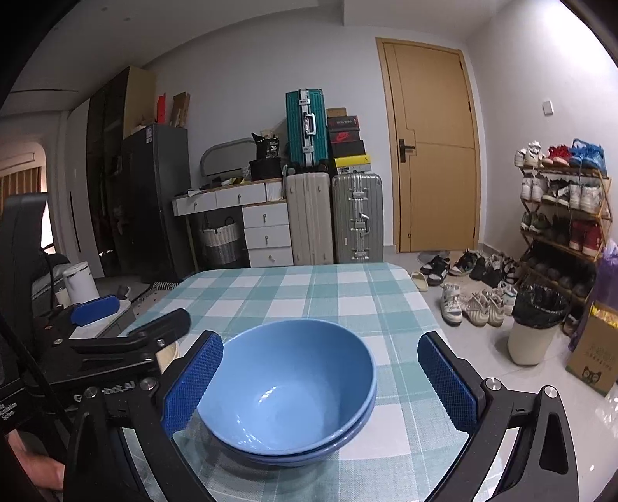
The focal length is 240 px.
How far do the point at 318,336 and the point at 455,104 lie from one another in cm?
253.0

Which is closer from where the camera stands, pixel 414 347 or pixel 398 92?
pixel 414 347

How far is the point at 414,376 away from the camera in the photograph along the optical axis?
0.913 ft

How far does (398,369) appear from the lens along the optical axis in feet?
0.98

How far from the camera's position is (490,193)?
1.82 m

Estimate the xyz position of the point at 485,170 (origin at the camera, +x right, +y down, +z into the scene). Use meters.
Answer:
(1.762, -0.858, 1.822)

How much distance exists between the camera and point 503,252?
5.274 feet

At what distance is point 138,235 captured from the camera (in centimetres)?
182.7

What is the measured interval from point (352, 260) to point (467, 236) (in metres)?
1.38

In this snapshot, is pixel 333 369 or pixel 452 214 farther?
pixel 452 214

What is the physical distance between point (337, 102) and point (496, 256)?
6.145ft

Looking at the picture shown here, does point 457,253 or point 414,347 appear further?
point 457,253

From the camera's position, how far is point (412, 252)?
2.17 meters

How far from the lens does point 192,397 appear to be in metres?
0.07

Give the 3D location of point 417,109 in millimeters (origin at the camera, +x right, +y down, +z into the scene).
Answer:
(978, -1337, 1757)

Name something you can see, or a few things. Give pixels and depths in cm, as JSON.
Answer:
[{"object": "blue bowls", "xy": [287, 391], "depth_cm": 25.5}]

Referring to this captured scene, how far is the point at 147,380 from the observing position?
63 millimetres

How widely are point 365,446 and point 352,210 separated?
59.40 inches
